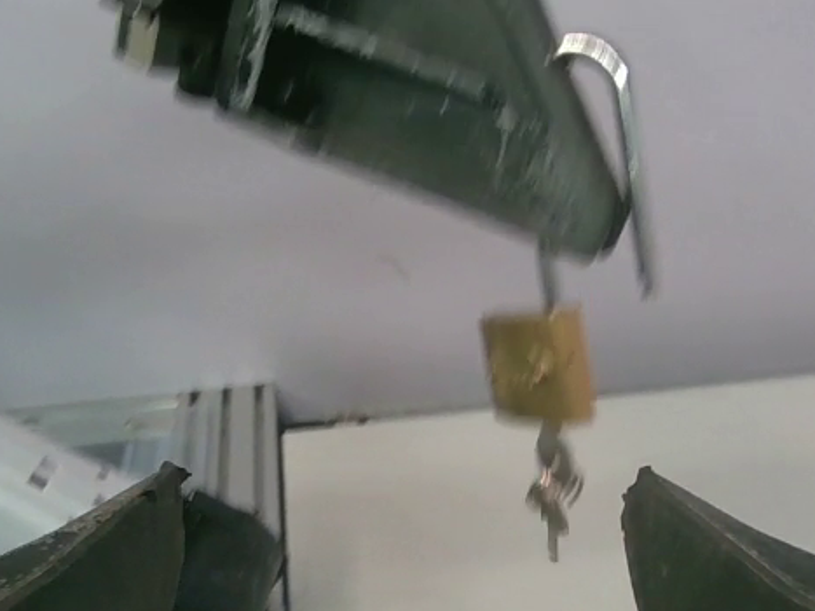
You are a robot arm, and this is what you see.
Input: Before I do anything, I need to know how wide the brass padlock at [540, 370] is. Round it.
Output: 2 centimeters
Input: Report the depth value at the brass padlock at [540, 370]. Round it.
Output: 17 centimeters
